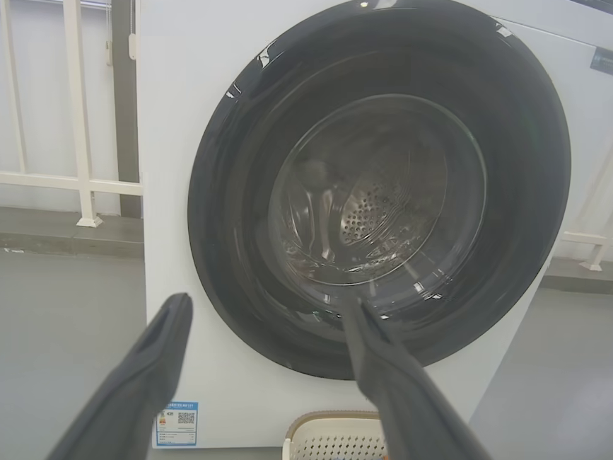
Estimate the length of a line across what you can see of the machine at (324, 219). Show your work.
Actual span ≈ 52.4 cm
Edges: (144, 219), (568, 219)
Apparent span = 568 - 144 = 424 px
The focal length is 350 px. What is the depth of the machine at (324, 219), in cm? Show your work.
Depth = focal length × actual span / apparent span = 350 × 52.4 / 424 = 43.3 cm
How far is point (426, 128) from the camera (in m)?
0.429
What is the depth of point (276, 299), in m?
0.454
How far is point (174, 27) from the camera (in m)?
0.328
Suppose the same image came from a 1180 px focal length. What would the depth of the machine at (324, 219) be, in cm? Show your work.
Depth = focal length × actual span / apparent span = 1180 × 52.4 / 424 = 145.8 cm
